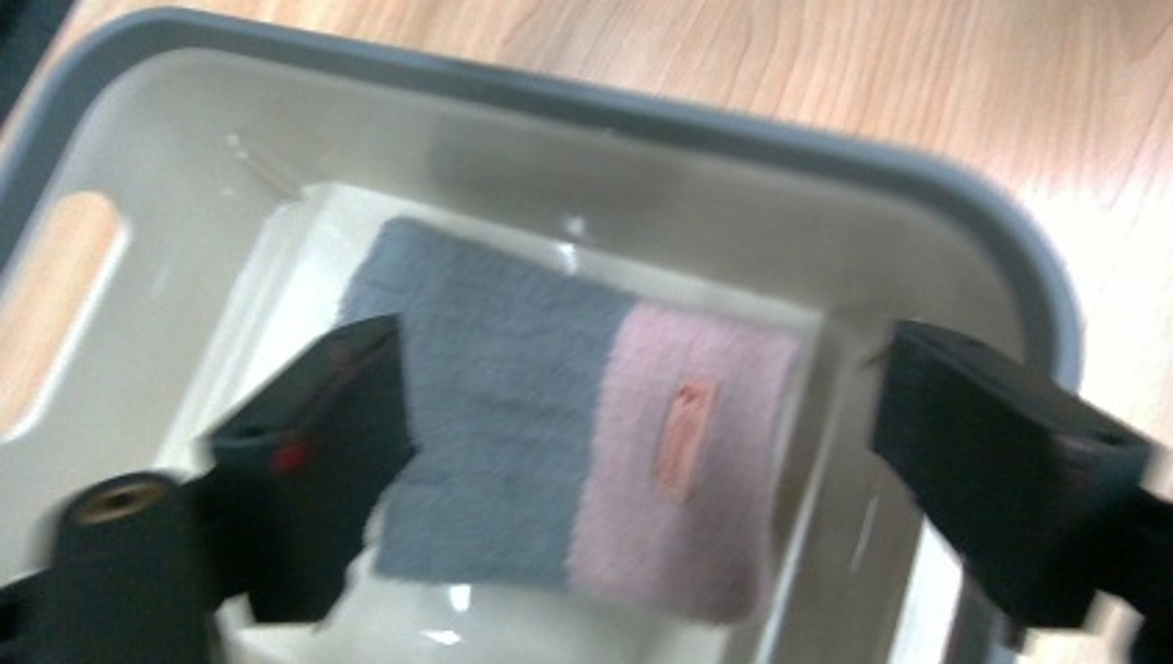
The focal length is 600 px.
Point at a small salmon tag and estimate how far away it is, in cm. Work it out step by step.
Position in the image: (695, 399)
Edge pixels: (667, 495), (699, 381)
Apparent size = √((699 − 667)² + (495 − 381)²) = 118 px
True size ≈ 3.1 cm
Depth = focal length × true size ÷ apparent size = 600 × 3.1 ÷ 118 = 15.8 cm
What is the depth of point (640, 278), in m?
0.214
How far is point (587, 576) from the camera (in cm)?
15.8
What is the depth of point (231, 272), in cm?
24.1
